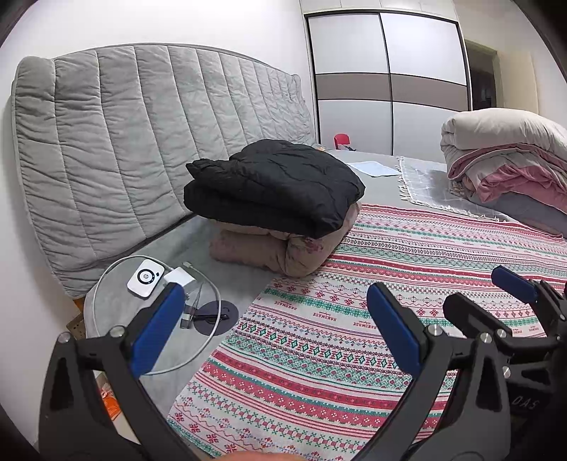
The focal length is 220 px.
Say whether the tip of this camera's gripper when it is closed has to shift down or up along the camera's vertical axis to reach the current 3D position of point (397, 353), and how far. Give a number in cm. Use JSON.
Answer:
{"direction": "down", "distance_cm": 2.1}

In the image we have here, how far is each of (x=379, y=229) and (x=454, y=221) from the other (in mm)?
317

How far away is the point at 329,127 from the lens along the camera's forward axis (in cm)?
217.3

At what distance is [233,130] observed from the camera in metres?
0.811

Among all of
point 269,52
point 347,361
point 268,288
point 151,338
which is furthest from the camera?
point 269,52

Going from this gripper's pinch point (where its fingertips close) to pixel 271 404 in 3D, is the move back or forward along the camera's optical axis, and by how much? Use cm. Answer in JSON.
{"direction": "forward", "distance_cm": 9.1}

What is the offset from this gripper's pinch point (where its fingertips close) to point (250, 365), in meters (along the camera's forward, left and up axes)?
(0.148, 0.038, -0.175)

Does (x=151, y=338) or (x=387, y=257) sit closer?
(x=151, y=338)

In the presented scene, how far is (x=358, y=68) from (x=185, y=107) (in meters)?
2.050

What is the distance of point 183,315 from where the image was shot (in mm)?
363

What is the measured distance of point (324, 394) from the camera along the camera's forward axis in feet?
0.750

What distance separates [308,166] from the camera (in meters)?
0.384

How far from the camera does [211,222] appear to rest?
65.6cm

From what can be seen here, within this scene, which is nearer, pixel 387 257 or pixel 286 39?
pixel 387 257

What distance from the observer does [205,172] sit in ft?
1.209

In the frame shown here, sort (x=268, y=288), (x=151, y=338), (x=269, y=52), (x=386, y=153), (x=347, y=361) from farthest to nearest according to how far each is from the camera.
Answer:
(x=386, y=153)
(x=269, y=52)
(x=268, y=288)
(x=347, y=361)
(x=151, y=338)

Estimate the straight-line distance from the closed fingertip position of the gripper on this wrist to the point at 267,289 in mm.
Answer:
304

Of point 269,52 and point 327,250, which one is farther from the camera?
point 269,52

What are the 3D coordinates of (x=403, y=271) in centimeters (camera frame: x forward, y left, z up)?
(41.6, -28.3, -10.1)

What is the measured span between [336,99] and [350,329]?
233.1 centimetres

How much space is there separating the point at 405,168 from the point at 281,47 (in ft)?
4.334

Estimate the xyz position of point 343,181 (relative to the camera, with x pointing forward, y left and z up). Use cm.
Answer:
(37.0, -12.1, 7.9)

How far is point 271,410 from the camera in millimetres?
213

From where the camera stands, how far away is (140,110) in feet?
1.489

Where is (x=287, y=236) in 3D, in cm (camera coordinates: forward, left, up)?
(41.6, -2.3, -2.1)

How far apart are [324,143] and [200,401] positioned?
245.7cm

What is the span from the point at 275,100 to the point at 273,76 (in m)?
0.202
